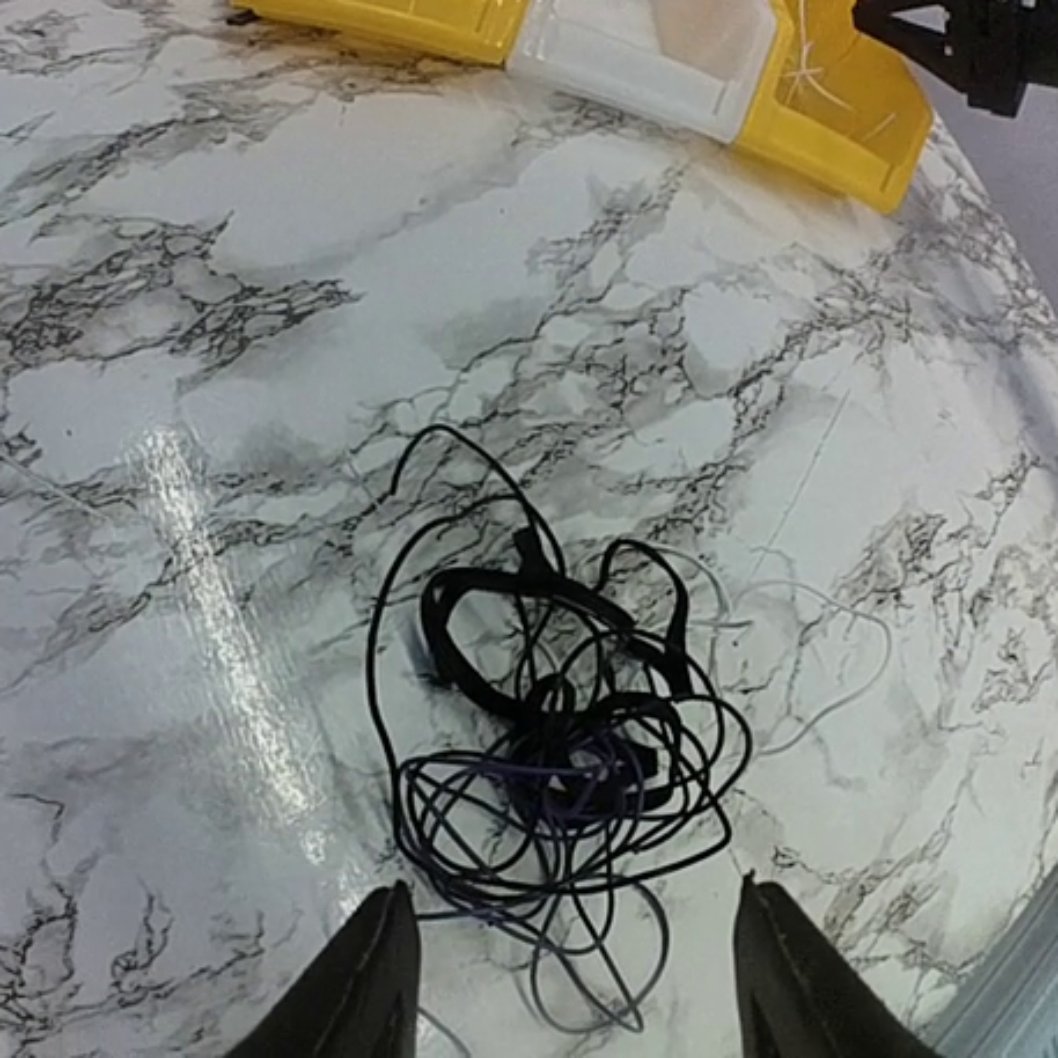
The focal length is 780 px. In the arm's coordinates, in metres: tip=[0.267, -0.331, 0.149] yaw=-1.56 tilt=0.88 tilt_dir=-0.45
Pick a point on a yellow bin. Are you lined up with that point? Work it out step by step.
Yellow bin: pixel (450, 3)
Where the gripper would land, going straight down: (355, 840)
Error right in the picture: about -0.002 m
Error up in the picture: about 0.310 m
Picture right, in the arm's axes = (cos(yaw), sin(yaw)) = (cos(-1.56), sin(-1.56)) = (0.011, -1.000)
Picture up, in the arm's axes = (-sin(yaw), cos(yaw)) = (1.000, 0.011)
Move = error right * picture right + error up * picture up = -0.002 * (0.011, -1.000) + 0.310 * (1.000, 0.011) = (0.310, 0.005) m
New position = tip + move = (0.267, -0.331) + (0.310, 0.005) = (0.577, -0.326) m
Distance to move = sqrt(0.310^2 + 0.005^2) = 0.310 m
Lined up (within 0.02 m)? 0.310 >= 0.02, so no
